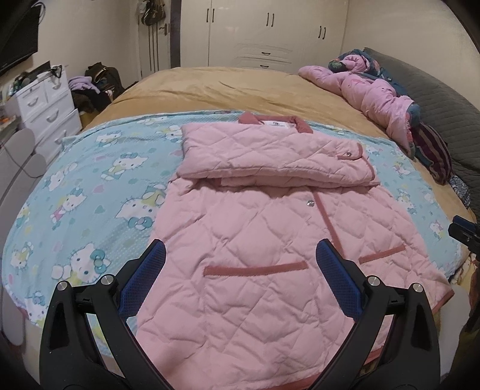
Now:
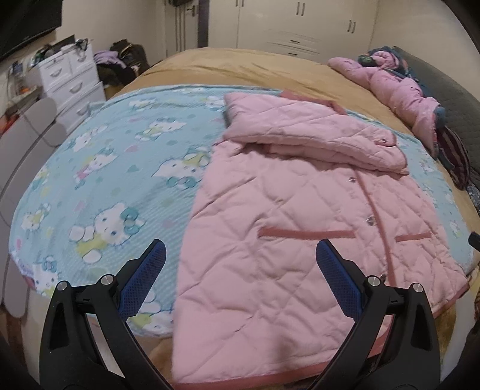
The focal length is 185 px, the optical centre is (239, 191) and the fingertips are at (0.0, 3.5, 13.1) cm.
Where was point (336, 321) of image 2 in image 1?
[287, 350]
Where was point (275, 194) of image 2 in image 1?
[220, 233]
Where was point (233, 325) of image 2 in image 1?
[183, 353]
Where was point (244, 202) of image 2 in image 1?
[191, 242]
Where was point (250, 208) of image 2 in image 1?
[196, 249]
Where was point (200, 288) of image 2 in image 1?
[153, 322]
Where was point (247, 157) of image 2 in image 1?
[198, 194]
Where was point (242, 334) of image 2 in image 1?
[191, 361]
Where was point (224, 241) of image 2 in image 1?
[172, 281]
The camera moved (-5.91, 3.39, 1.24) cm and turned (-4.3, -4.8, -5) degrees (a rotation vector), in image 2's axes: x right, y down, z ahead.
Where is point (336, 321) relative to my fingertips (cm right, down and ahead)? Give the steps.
Same point in image 1: (287, 350)
Lens distortion: too large to triangulate
Depth by eye ≈ 15.6 cm
Right of the camera ≈ 11.4 cm
Down from the camera ≈ 15.3 cm
From the fingertips = (right, down, depth) - fingertips = (11.4, 15.3, 15.6) - (0.0, 3.5, 13.1) = (11.4, 11.8, 2.5) cm
Between the fingers? no
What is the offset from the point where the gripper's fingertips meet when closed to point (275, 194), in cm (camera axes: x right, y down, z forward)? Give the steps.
Same point in image 1: (220, 233)
Lens distortion: small
With the camera's turn undone = (220, 233) rotated by (4.3, 4.8, 5) degrees = (233, 217)
Parallax in x = 233 - 275 = -42 px
Pixels from centre = 233 - 239 = -6 px
Depth = (focal length × move right - pixels from centre × move ahead) / parallax = (185 × (-5.91) - (-6) × 1.24) / (-42) = (-1093.35 - (-7.44)) / (-42) = -1085.91 / (-42) = 25.9 cm
Right of the camera = (x - centre x) × depth / focal length = (275 - 239) × 25.9 / 185 = 5.0 cm
Down from the camera = (y - centre y) × depth / focal length = (194 - 191) × 25.9 / 185 = 0.4 cm
From the fingertips = (right, down, depth) - fingertips = (5.0, 0.4, 25.9) - (0.0, 3.5, 13.1) = (5.0, -3.1, 12.8) cm
Between the fingers? no
